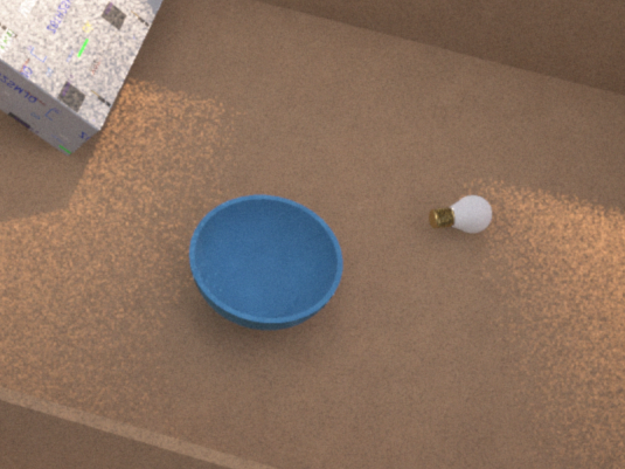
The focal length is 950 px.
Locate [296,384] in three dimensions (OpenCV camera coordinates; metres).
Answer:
(-0.009, 0.081, 0.516)

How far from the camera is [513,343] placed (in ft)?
1.817

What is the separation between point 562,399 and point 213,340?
19.5 centimetres

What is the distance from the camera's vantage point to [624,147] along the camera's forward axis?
0.659 metres

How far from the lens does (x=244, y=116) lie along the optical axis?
24.56 inches

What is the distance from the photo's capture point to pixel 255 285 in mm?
544

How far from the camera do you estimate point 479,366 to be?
0.541m

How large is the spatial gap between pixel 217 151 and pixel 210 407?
0.582 ft

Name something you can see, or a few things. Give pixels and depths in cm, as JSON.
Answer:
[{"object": "bowl", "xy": [265, 262], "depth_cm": 55.4}, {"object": "bulb", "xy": [463, 215], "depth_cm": 58.0}]

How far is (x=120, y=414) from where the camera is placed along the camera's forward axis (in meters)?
0.489

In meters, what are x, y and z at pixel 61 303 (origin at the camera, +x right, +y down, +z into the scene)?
(-0.140, 0.038, 0.521)

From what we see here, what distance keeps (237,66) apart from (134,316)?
20.9cm

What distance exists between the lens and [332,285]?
20.36 inches

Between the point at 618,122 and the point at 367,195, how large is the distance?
19.5 cm

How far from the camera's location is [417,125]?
2.108ft
